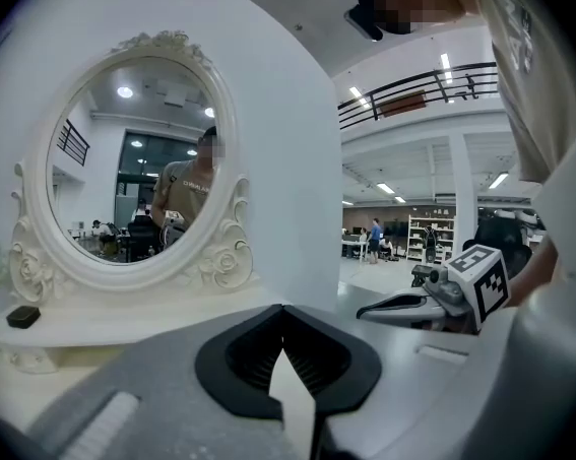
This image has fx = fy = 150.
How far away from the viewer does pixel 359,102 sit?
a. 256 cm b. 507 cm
a
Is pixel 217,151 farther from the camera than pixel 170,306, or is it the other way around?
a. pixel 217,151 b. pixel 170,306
a
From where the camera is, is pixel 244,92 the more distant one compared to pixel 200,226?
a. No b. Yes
b
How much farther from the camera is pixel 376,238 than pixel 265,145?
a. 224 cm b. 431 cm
b
